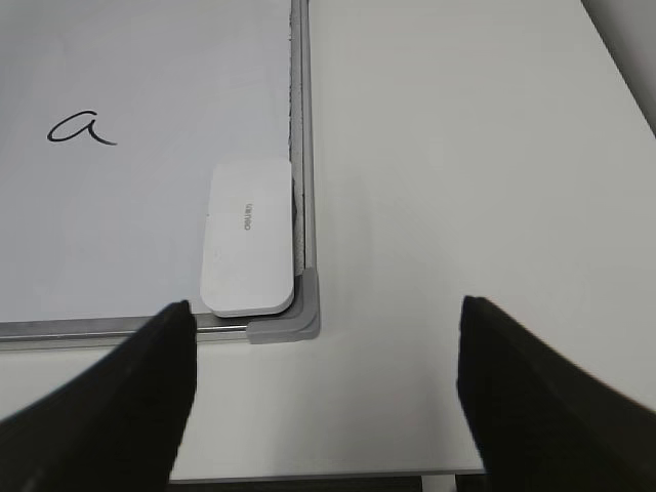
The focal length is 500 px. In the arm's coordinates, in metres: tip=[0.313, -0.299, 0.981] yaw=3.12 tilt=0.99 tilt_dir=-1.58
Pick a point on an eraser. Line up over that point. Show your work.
Eraser: pixel (249, 235)
Going straight down, the gripper lands at: (325, 458)
Gap right in the image ~ -0.051 m
Gap up in the image ~ 0.141 m
Image right, in the arm's axes = (cos(yaw), sin(yaw)) = (cos(3.12), sin(3.12)) = (-1.000, 0.022)
Image up, in the arm's axes = (-sin(yaw), cos(yaw)) = (-0.022, -1.000)
Move = gap right * image right + gap up * image up = -0.051 * (-1.000, 0.022) + 0.141 * (-0.022, -1.000) = (0.048, -0.142) m
Target = tip + move = (0.313, -0.299) + (0.048, -0.142) = (0.361, -0.441) m
Length of the move = sqrt(0.048**2 + (-0.142)**2) = 0.150 m
Lined up already (within 0.02 m)? 0.150 >= 0.02, so no
